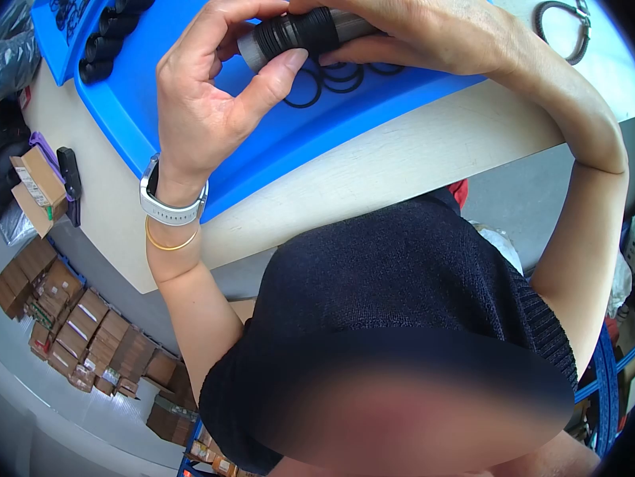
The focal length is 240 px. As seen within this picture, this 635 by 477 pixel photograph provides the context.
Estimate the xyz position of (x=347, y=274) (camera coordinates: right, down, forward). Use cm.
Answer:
(2.5, 3.1, 20.4)

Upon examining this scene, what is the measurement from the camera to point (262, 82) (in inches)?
4.20

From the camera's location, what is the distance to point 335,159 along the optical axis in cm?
22.2

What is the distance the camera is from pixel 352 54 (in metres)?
0.116

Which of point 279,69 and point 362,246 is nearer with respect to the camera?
point 279,69

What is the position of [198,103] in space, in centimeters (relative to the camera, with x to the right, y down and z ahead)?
(-6.2, -7.1, 10.3)

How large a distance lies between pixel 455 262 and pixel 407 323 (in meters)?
0.059

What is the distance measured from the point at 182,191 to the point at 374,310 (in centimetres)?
16.8

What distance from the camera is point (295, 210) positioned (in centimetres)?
27.0

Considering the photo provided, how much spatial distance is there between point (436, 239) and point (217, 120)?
0.179m

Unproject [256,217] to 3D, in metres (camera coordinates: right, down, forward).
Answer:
(-0.073, -0.025, 0.285)

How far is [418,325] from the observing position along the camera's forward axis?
15.2 cm

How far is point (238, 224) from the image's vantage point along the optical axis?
29.5 cm

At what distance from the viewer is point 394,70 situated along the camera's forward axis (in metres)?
0.153

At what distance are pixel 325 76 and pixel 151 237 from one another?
0.234 m

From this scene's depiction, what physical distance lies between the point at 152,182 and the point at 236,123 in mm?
111

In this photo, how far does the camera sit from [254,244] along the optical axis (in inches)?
12.41

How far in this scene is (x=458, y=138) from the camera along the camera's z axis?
0.183 metres

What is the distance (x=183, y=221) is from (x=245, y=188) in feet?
0.212

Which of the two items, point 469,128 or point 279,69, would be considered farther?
point 469,128
